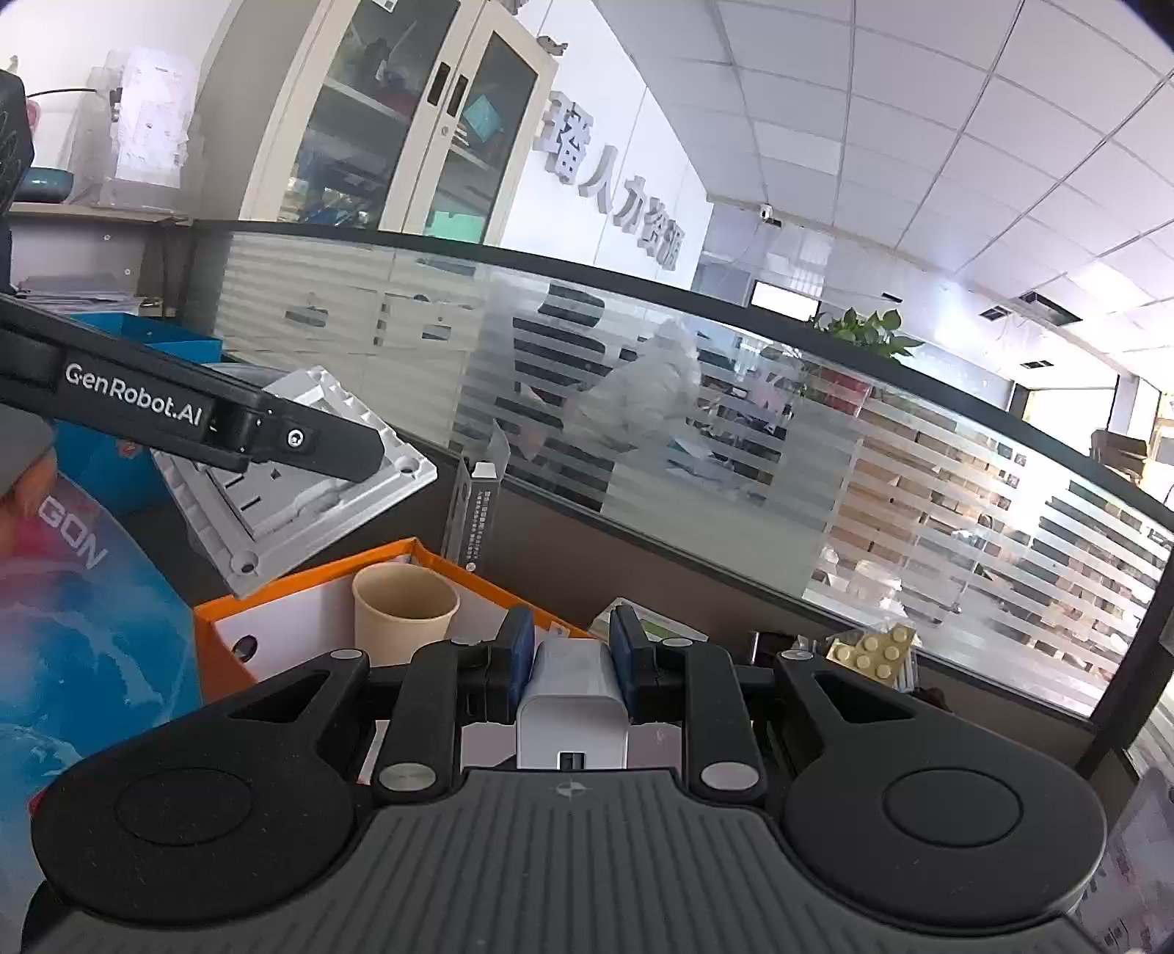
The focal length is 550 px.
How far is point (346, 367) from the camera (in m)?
0.616
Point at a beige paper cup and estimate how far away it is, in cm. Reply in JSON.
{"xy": [413, 594], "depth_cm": 38.6}
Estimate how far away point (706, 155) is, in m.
3.442
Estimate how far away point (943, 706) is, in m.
0.346
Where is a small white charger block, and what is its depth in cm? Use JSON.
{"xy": [572, 713], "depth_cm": 9.5}
